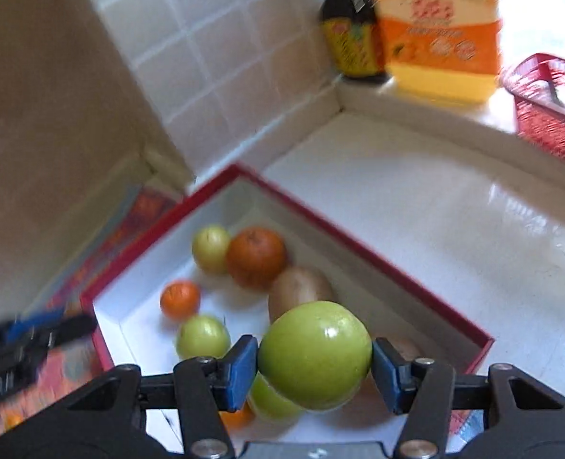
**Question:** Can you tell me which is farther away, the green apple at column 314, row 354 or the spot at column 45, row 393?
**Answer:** the spot at column 45, row 393

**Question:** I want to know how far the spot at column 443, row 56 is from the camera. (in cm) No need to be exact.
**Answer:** 34 cm

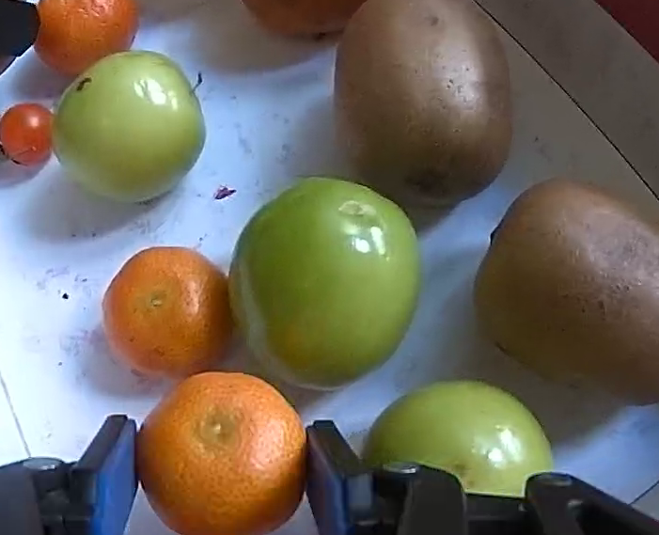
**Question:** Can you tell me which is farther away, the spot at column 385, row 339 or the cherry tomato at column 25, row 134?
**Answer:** the cherry tomato at column 25, row 134

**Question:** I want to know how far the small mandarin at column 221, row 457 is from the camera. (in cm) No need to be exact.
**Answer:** 12 cm

